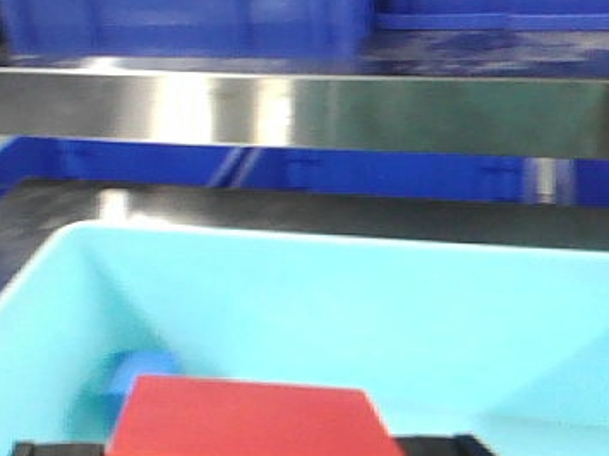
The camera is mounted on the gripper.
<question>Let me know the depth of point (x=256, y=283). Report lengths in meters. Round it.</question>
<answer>About 0.45 m</answer>
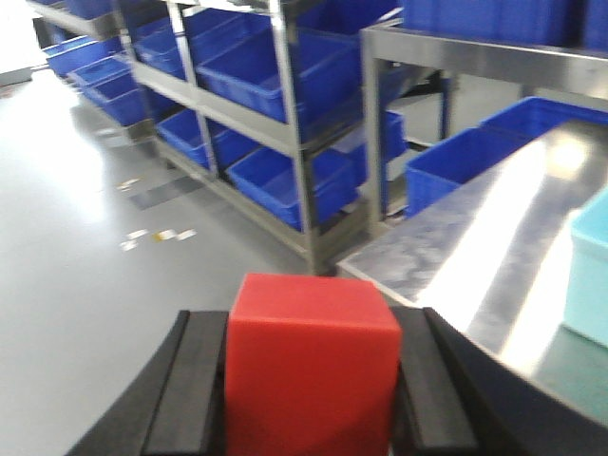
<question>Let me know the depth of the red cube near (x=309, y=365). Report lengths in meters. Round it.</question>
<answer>About 0.09 m</answer>
